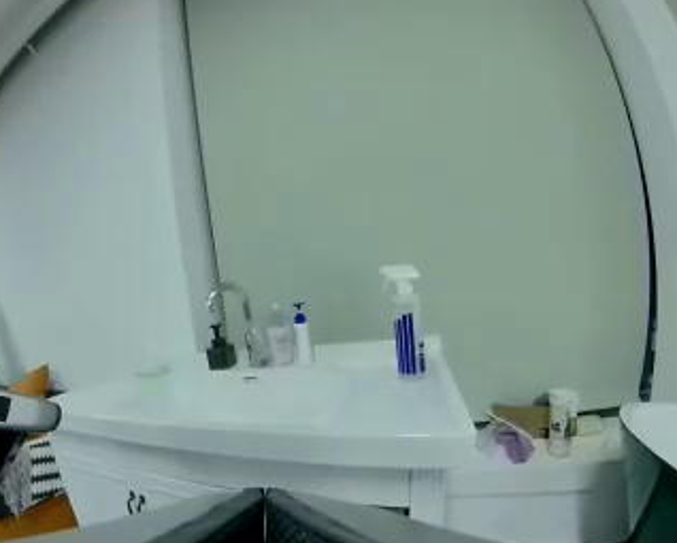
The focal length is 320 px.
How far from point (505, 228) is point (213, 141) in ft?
3.488

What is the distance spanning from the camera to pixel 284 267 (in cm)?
111.6

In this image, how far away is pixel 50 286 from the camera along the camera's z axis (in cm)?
118.3

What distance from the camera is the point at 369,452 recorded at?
374 millimetres

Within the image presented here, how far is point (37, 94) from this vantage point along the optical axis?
4.063 feet

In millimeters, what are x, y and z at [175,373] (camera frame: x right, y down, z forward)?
(-527, 324, 919)

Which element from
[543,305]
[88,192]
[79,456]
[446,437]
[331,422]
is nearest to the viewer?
[446,437]

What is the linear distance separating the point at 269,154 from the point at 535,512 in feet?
4.768

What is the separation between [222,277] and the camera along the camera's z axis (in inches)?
45.82

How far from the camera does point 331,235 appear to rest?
1.088 meters

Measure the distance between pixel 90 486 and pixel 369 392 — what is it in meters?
0.753

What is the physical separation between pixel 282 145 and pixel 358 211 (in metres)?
0.362

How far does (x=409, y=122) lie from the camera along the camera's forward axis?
1041 millimetres

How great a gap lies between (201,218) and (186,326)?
0.421m

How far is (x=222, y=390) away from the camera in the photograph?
2.300 feet

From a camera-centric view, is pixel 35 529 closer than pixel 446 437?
No

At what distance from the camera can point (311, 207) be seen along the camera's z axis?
1101 millimetres

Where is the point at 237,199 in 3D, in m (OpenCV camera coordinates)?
(-0.363, -0.275, 1.155)

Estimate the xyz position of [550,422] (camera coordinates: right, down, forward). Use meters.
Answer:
(0.655, 0.415, 0.841)

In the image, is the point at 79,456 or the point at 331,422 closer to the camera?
the point at 331,422

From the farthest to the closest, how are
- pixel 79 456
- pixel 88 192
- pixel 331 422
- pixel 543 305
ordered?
1. pixel 88 192
2. pixel 543 305
3. pixel 79 456
4. pixel 331 422

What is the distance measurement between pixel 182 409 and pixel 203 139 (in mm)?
1056
